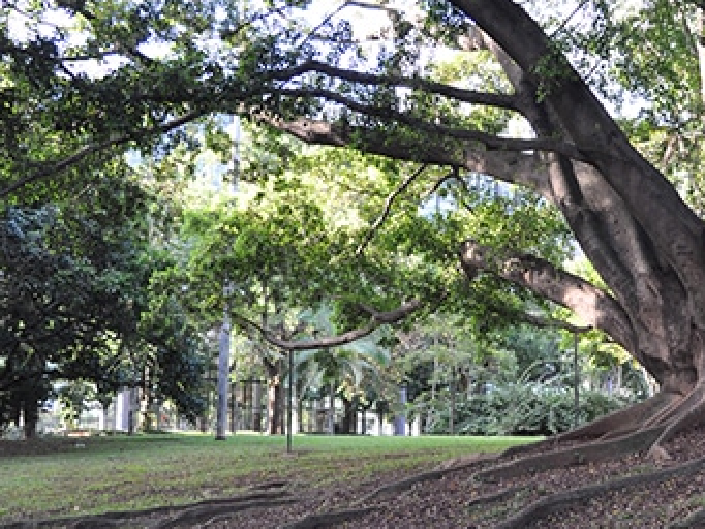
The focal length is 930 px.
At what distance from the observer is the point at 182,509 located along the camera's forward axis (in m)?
9.72

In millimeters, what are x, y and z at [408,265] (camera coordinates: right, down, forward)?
(914, 18, 15034)

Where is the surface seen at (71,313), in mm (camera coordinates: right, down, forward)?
(-6124, 1071, 21234)

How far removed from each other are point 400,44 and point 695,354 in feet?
16.0

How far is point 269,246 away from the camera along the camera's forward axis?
13.7 meters

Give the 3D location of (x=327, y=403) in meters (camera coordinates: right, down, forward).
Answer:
(-1.17, 6.86, 45.99)

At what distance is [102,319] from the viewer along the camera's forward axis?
21.5 metres

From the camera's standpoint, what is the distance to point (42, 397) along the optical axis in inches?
1073

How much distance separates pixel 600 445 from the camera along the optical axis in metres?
9.17

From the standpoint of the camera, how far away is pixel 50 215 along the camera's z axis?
66.8 ft

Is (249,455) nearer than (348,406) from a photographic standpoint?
Yes

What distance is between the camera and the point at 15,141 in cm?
962

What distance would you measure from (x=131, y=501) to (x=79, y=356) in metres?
12.4

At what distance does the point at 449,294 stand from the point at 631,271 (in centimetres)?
374

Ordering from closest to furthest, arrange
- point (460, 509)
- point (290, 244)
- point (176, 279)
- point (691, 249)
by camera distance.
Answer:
point (460, 509) → point (691, 249) → point (290, 244) → point (176, 279)

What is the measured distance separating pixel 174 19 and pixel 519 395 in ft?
79.4

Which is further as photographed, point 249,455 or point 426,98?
point 249,455

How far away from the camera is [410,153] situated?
9.93 m

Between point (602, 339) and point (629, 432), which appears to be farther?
point (602, 339)

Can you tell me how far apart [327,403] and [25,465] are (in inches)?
1130

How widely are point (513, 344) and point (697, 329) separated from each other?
33.4m

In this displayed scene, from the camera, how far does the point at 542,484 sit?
824cm

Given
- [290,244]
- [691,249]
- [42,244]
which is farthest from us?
[42,244]
